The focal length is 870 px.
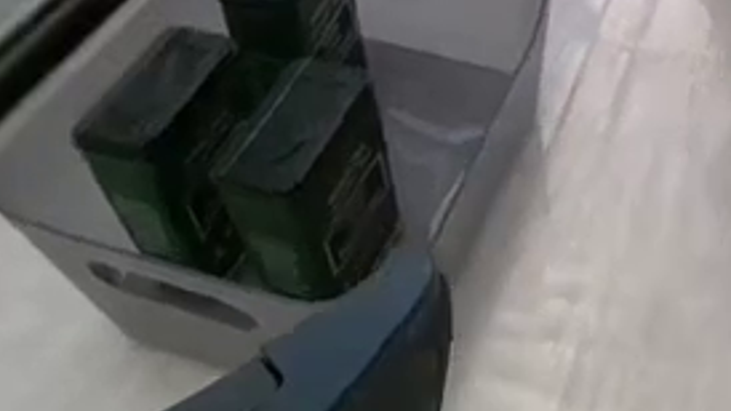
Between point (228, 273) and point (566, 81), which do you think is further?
point (566, 81)

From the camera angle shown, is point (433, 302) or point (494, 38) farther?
point (494, 38)

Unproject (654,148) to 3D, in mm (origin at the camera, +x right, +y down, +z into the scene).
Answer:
(130, -25, 372)

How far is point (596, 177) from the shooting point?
36.7cm

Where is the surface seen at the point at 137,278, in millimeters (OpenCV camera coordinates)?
(-70, 23, 302)

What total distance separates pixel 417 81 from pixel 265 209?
155 mm

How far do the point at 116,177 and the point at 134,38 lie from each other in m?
0.060

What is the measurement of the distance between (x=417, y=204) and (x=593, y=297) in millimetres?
86

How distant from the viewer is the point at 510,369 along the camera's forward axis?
318mm

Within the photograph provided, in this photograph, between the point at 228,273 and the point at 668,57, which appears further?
the point at 668,57

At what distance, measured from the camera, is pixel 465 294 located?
34.1cm

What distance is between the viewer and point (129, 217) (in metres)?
0.325

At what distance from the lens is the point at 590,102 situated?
0.394 metres

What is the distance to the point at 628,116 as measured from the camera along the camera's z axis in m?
0.386

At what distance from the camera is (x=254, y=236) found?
30.1 centimetres

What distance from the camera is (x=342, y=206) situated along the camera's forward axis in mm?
304

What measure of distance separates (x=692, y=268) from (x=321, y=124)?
15.8 centimetres

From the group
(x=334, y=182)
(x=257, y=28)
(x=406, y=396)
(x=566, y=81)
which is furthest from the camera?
(x=566, y=81)

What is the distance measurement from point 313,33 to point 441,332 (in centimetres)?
27.2

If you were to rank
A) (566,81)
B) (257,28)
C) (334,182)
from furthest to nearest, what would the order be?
(566,81) → (257,28) → (334,182)

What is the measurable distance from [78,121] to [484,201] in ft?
0.470

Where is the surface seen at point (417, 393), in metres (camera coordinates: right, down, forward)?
(0.006, 0.019, 0.090)

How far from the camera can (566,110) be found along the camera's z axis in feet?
1.293
